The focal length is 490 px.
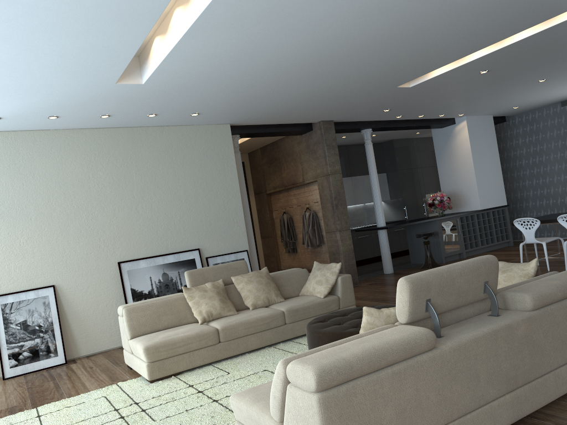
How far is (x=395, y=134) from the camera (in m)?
11.8

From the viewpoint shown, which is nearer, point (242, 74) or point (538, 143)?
point (242, 74)

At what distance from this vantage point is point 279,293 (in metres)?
5.88

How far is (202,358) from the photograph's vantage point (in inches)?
193

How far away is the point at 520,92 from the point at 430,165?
4437mm

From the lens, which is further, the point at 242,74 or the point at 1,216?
the point at 1,216

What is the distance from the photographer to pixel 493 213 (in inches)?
435

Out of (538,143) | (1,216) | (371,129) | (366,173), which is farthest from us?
(366,173)

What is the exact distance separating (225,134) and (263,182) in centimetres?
313

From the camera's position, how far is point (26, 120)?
5840 millimetres

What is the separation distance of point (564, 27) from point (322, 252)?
5336mm

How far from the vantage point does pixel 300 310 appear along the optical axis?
5512mm

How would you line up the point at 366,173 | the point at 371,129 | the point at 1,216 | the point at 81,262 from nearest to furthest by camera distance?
the point at 1,216
the point at 81,262
the point at 371,129
the point at 366,173

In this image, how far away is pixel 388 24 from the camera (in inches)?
178

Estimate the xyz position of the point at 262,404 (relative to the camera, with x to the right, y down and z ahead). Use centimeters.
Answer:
(-11, 104, 265)

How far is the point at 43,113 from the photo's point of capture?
565cm

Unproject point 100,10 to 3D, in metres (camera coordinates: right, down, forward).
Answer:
(-1.28, -1.41, 3.44)

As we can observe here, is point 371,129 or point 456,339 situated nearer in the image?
point 456,339

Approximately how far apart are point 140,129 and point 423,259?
642cm

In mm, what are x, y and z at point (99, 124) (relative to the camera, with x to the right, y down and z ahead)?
(-2453, -1177, 6543)

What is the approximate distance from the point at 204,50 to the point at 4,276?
3.84 meters

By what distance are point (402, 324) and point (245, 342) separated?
2.74 metres

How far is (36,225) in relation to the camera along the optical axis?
6236mm
